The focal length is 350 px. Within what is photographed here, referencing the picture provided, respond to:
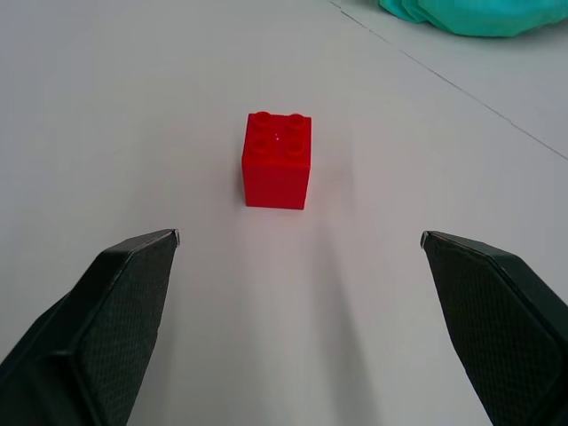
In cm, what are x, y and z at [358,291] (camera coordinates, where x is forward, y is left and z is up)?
(15.9, -3.5, -3.6)

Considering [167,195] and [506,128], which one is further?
[506,128]

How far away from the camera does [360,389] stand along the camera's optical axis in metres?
0.135

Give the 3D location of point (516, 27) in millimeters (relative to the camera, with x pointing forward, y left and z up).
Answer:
(277, -187, 147)

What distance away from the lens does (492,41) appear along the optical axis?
0.289m

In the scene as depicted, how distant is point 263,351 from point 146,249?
3.31 inches

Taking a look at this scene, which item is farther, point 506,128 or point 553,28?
point 553,28

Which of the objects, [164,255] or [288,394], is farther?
[288,394]

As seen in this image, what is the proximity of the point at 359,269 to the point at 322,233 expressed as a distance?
26mm

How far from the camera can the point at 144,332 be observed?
0.250 feet

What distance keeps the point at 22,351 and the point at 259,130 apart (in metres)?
0.126

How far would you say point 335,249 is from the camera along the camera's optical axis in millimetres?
172

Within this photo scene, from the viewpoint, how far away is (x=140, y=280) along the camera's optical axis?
0.246 ft

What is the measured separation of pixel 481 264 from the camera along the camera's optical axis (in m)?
0.073

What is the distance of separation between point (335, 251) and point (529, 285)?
4.28 inches

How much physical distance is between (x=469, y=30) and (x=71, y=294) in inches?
13.24

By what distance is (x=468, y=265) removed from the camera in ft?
0.254

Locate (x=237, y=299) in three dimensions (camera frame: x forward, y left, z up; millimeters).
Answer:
(155, 19, -39)

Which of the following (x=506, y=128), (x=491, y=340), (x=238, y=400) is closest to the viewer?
(x=491, y=340)

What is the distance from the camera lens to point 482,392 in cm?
7.2

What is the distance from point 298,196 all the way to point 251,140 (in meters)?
0.036

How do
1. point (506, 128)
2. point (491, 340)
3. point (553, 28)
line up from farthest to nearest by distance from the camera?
point (553, 28), point (506, 128), point (491, 340)

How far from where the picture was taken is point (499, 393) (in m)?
0.067
